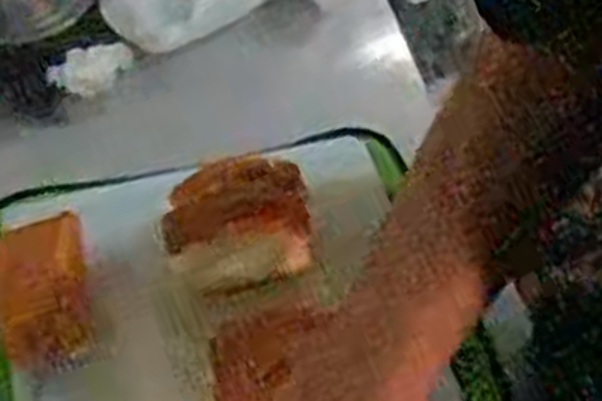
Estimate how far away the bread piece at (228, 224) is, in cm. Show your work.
Edges: (161, 223), (311, 223)
Real span ~ 9.0 cm
Apparent span = 311 - 161 = 150 px
Focal length ~ 1070 px
Depth = focal length * real span / apparent span = 1070 * 9.0 / 150 = 64.2 cm
